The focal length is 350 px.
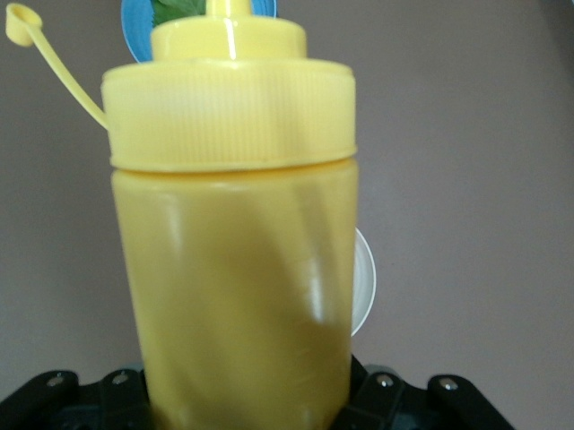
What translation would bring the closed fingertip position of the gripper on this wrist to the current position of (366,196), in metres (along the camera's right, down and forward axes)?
(0.110, -0.085, 0.281)

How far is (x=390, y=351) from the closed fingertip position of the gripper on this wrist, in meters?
0.340

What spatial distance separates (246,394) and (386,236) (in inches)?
15.34

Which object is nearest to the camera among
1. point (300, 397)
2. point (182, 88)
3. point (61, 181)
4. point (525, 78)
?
point (182, 88)

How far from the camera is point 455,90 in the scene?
43.4cm

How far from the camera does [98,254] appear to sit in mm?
471

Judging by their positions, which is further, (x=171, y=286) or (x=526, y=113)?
(x=526, y=113)

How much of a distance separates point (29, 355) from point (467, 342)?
0.597 m

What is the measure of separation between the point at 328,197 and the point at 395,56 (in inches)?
16.99

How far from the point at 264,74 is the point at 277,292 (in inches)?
1.72

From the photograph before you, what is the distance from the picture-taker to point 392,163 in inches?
17.39

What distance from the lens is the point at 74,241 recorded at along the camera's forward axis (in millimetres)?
472

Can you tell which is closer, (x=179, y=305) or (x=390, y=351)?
(x=179, y=305)

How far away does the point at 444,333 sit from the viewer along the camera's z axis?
44.4cm

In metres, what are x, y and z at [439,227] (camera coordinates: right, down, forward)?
(0.192, 0.014, 0.440)

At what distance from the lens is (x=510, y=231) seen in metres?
0.435

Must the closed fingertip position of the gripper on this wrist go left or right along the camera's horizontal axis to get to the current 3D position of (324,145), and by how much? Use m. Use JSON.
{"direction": "right", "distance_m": 0.018}

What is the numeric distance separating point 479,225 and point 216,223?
1.475 ft

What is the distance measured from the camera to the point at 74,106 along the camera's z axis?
466 millimetres

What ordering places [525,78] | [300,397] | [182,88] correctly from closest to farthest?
[182,88] → [300,397] → [525,78]

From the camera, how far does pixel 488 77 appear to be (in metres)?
0.432

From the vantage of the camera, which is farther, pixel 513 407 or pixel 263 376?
pixel 513 407

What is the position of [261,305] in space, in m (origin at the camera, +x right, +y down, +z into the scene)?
(-0.006, 0.019, 0.074)

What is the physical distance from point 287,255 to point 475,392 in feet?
0.235

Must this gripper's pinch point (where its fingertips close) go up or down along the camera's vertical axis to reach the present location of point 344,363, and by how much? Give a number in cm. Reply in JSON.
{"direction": "up", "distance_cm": 1.7}

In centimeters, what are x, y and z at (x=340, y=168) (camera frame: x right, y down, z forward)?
(1.2, -1.1, 8.2)

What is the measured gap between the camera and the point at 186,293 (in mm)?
73
